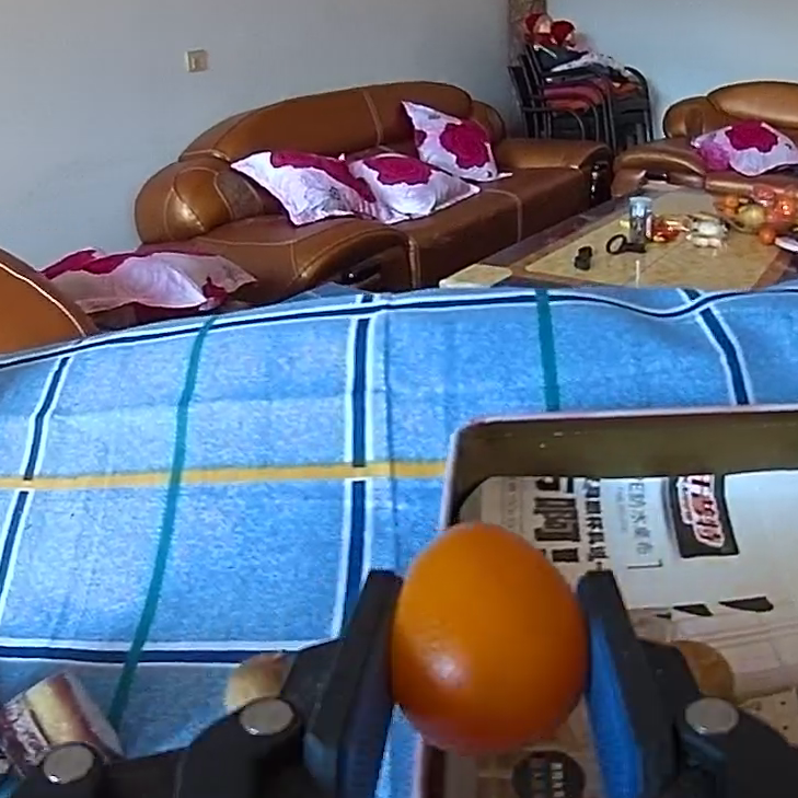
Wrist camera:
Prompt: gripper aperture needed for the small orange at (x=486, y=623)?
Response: 3.0 centimetres.

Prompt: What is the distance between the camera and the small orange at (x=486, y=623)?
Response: 9.6 centimetres.

